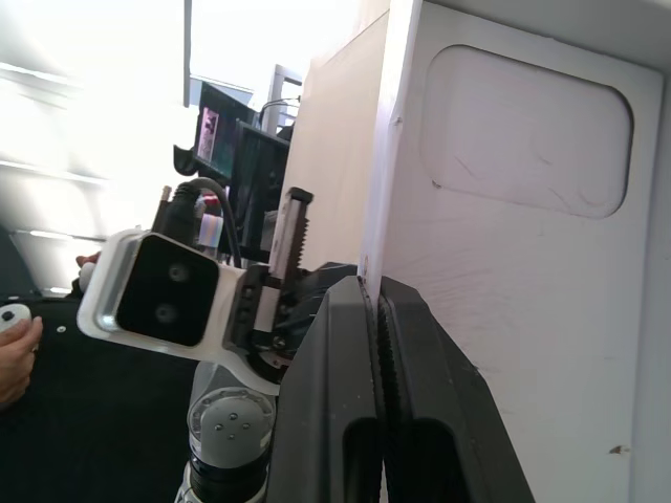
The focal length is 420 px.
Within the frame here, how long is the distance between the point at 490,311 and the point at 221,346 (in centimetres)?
11.0

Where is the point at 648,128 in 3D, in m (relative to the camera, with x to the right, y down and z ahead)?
(0.118, -0.046, 0.152)

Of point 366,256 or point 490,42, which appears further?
point 490,42

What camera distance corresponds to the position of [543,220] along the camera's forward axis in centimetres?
14.0

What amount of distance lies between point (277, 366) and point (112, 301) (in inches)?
3.04

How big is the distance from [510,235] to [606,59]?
76 mm

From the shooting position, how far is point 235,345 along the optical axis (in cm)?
17.4

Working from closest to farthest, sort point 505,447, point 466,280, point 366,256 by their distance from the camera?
point 505,447 → point 366,256 → point 466,280

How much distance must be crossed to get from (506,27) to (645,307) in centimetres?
11.2

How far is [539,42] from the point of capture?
0.142 m

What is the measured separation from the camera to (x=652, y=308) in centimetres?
14.8

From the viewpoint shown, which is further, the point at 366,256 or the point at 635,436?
the point at 635,436

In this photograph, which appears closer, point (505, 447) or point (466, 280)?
point (505, 447)

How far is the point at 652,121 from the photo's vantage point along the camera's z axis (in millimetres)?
152

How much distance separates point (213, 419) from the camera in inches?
9.87

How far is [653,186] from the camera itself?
0.496ft

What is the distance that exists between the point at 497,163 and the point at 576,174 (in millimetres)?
31

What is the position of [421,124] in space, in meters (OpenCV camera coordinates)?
(0.030, -0.041, 0.133)

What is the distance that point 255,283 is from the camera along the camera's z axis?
0.180m

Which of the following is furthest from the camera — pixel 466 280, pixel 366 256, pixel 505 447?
pixel 466 280

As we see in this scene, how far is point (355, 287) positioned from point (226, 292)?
11.1cm

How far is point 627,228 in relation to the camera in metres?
0.149

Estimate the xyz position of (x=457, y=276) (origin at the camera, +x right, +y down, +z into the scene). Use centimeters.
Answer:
(4.1, 0.8, 13.1)
